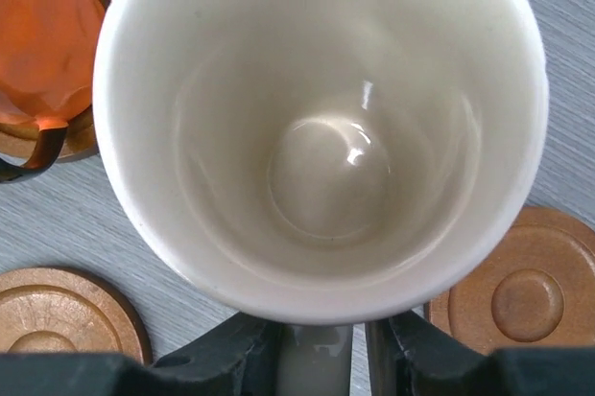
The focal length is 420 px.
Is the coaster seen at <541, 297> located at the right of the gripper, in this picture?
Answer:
yes
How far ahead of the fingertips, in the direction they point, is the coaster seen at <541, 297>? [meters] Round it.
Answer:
0.04
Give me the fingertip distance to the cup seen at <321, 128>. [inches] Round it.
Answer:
2
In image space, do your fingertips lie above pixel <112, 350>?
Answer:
yes
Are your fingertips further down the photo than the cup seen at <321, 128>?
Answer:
yes
